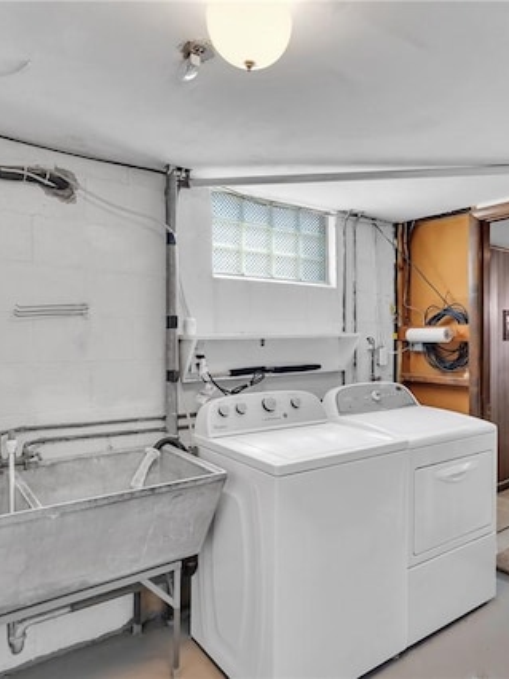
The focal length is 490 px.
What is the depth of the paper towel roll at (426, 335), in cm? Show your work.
Endpoints: (404, 335), (453, 334)
Actual size ≈ 33.0 cm
Size in pixels = sqrt((453 - 404)^2 + (335 - 334)^2) = 49 px
Distance from the camera = focal length * actual size / size in pixels = 490 * 33.0 / 49 = 330.0 cm
